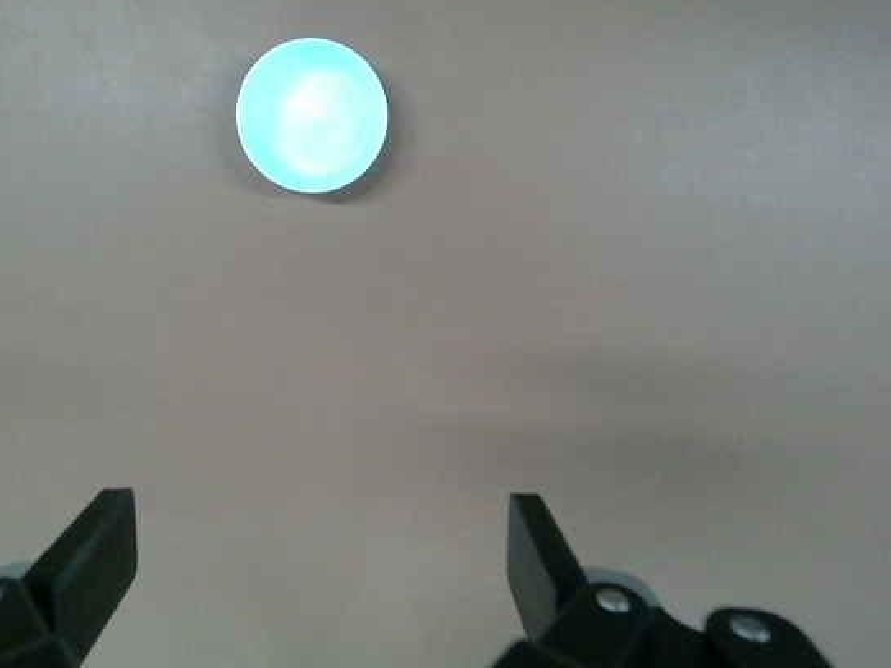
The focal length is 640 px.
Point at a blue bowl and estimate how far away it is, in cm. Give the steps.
Position in the image: (312, 105)
Edges: (312, 38), (312, 192)
Span in pixels = 192 - 38 = 154 px
True span: about 12.2 cm
Distance from the camera = focal length * true span / span in pixels = 640 * 12.2 / 154 = 50.7 cm
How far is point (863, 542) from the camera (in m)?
0.58
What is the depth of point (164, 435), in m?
0.59
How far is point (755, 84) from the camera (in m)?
0.53
